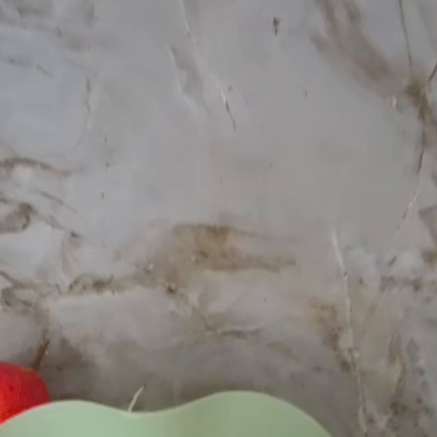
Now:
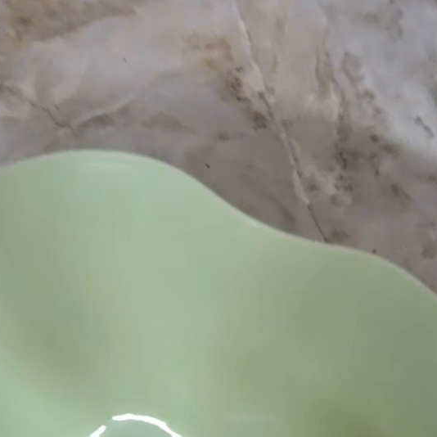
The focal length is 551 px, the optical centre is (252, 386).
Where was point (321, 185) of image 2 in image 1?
[376, 421]
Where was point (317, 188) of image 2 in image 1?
[374, 423]
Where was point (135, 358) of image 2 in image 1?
out of view
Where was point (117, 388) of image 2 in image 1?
out of view
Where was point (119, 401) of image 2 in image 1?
out of view
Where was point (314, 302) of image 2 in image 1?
out of view
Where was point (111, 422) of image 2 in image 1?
out of view
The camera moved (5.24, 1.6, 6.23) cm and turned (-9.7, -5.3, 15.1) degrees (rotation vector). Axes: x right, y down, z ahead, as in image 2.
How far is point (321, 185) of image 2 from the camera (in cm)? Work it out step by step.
Same point in image 1: (376, 421)
Lens distortion: small, but non-square pixels can throw off triangulation
Estimated depth ≈ 17.6 cm
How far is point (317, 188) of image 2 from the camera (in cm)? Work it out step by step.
Same point in image 1: (374, 423)
Lens distortion: small, but non-square pixels can throw off triangulation
Estimated depth ≈ 17.6 cm
